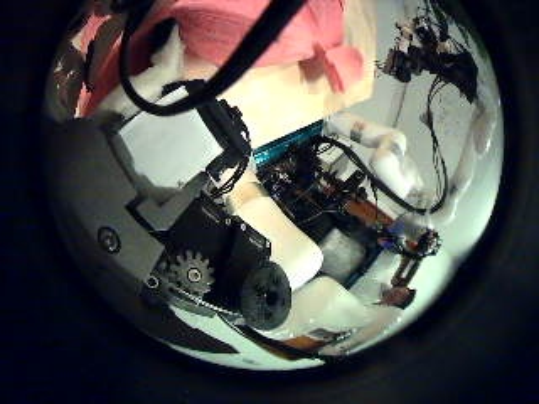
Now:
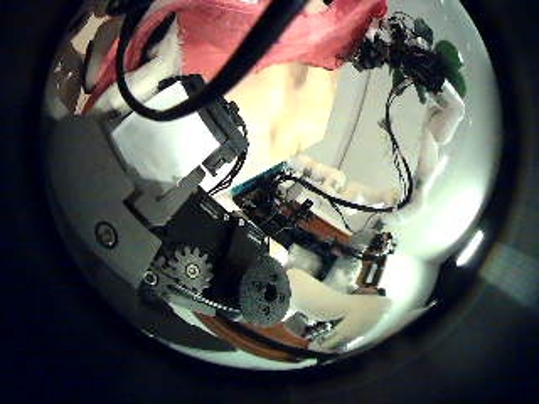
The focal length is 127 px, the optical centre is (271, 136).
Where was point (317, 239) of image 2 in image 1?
[362, 226]
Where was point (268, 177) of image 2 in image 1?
[303, 143]
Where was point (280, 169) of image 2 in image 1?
[319, 131]
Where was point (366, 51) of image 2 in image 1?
moved
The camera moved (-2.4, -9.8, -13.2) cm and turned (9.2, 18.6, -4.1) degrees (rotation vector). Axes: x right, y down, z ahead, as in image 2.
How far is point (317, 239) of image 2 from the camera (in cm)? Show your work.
Same point in image 1: (362, 226)
Lens distortion: too large to triangulate
Estimated depth ≈ 62.6 cm
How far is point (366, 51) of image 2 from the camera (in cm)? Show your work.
Same point in image 1: it moved, so can't triangulate
Estimated depth ≈ 22.2 cm
